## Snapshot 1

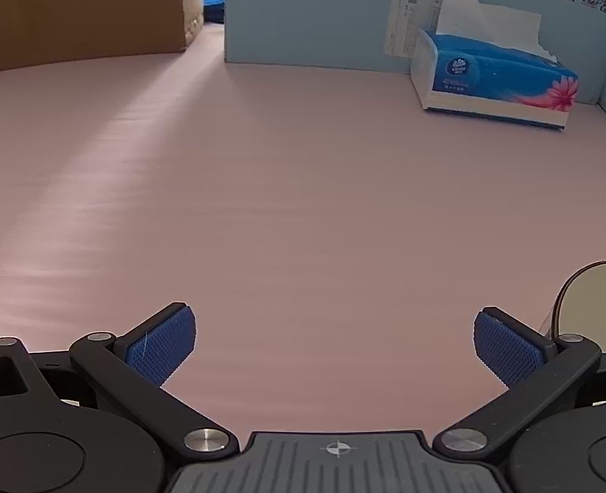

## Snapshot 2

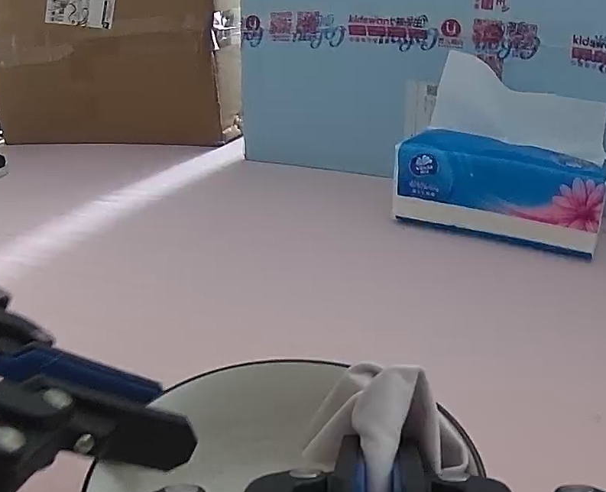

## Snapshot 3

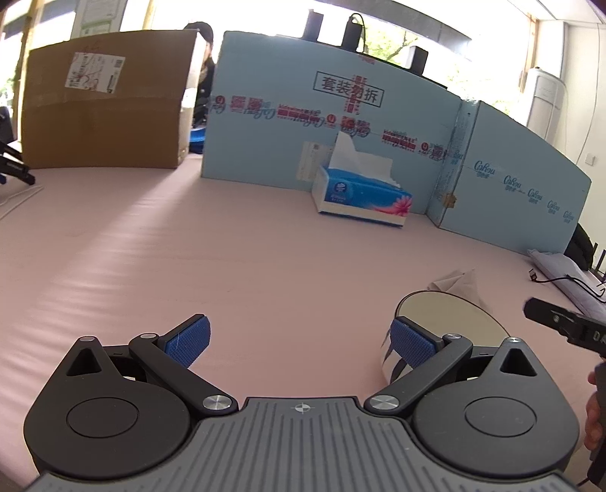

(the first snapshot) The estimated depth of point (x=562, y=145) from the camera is 14.0 inches.
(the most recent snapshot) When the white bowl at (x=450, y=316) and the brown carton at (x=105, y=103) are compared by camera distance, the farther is the brown carton.
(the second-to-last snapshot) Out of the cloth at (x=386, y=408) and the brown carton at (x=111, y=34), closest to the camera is the cloth.
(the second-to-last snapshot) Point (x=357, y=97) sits 20.5 inches from the camera.
